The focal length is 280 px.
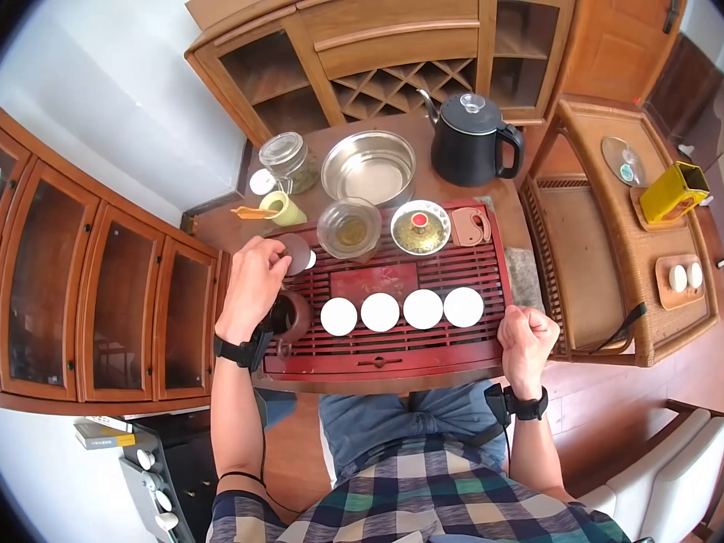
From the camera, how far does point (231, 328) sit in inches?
12.38

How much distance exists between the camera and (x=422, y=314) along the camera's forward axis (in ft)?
1.20

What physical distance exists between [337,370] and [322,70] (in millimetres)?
956

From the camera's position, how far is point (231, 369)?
0.999ft

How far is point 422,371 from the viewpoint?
0.39 m

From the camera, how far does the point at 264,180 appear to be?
0.58 meters

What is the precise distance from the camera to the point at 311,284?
1.522 feet

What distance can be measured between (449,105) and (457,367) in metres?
0.42

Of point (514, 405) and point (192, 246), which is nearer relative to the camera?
point (514, 405)

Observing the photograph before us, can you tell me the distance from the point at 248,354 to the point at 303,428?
3.053ft

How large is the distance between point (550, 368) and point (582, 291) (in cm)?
36.8

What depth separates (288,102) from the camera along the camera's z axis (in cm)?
128.6

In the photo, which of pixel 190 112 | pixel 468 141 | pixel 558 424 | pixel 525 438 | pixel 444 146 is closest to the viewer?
pixel 525 438

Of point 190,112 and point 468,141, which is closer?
point 468,141

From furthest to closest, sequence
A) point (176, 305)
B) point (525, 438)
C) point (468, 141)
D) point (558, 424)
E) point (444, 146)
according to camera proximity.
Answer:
1. point (176, 305)
2. point (558, 424)
3. point (444, 146)
4. point (468, 141)
5. point (525, 438)

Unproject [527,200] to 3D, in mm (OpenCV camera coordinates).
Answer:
(623, -271, 900)

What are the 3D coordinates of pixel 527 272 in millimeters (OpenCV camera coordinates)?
(278, 2, 412)

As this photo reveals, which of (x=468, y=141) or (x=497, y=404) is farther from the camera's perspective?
(x=468, y=141)

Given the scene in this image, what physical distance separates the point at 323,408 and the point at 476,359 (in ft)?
1.17

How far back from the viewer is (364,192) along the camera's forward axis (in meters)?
0.51

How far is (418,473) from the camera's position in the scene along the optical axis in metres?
0.33

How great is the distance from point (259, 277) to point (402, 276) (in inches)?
8.45

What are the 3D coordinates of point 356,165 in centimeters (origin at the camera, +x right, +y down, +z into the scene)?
(-1.3, -21.3, 53.3)
